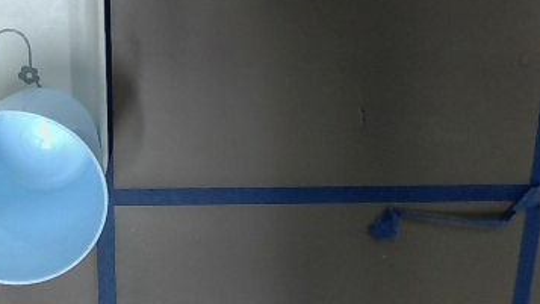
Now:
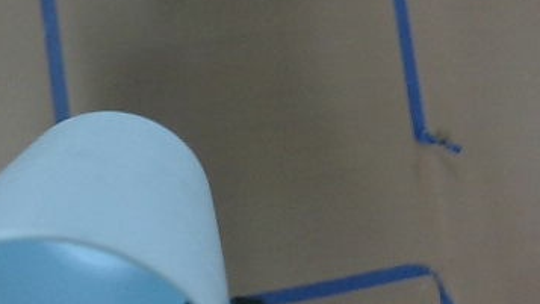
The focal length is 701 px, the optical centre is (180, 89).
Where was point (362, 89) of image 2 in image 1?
out of view
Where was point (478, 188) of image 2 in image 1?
out of view
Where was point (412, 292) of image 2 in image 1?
out of view
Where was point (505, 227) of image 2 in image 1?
out of view
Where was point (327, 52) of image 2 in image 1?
out of view
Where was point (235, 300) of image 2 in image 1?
on the gripper
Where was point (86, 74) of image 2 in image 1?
out of view
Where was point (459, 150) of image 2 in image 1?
out of view
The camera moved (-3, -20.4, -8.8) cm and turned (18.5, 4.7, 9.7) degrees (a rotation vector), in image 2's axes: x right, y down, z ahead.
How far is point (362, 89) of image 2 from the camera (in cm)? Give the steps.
Same point in image 1: out of view, so can't triangulate
Depth by eye ~ 48.1 cm
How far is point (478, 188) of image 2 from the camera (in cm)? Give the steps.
Same point in image 1: out of view, so can't triangulate
Depth by eye ~ 48.7 cm
